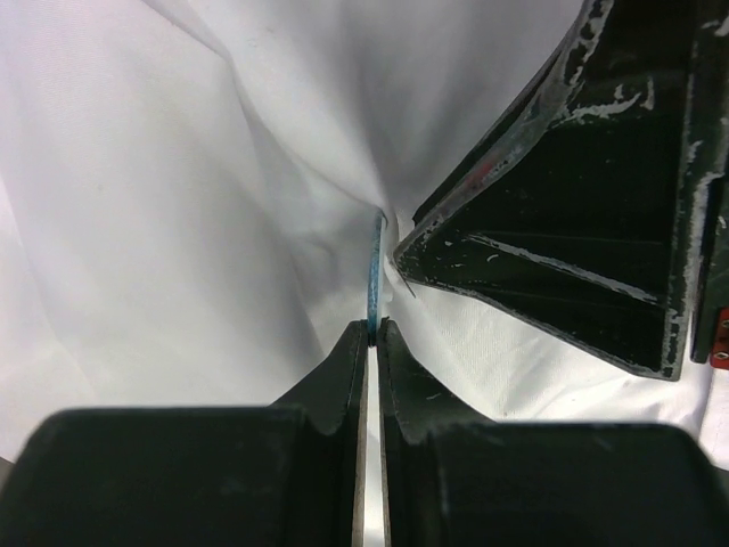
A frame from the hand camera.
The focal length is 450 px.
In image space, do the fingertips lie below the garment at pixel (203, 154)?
Yes.
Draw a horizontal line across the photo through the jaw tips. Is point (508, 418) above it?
No.
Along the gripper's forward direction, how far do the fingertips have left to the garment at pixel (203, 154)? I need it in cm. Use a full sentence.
The axial distance from the jaws to the garment at pixel (203, 154) is 2.9 centimeters.
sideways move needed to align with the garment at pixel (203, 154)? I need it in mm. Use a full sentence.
Relative to the jaws, the side-to-side position of the garment at pixel (203, 154) is 50 millimeters to the left.
